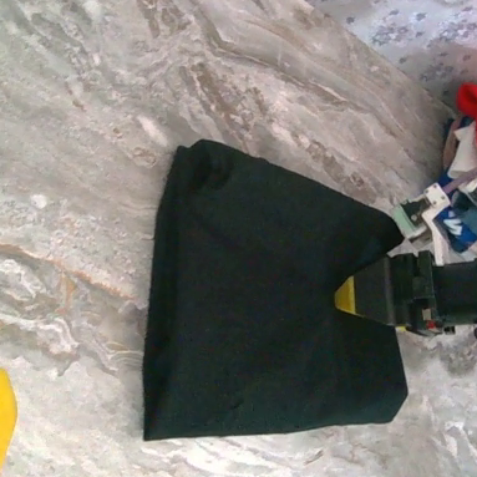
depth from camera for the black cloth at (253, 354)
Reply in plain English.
39.9 cm.
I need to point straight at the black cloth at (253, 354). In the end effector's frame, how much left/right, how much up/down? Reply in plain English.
Shift 0.1 cm to the left and 20.5 cm down.
